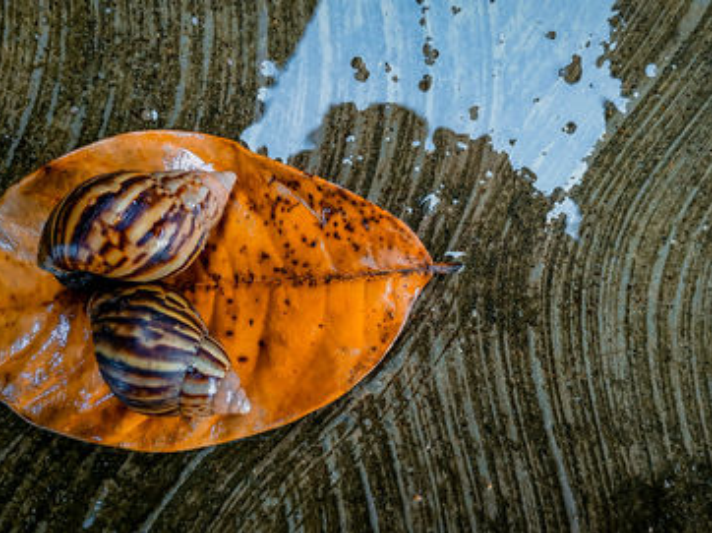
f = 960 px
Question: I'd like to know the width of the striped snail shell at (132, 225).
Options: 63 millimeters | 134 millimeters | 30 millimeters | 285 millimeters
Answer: 30 millimeters

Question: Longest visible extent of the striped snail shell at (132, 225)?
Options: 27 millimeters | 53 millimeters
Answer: 53 millimeters

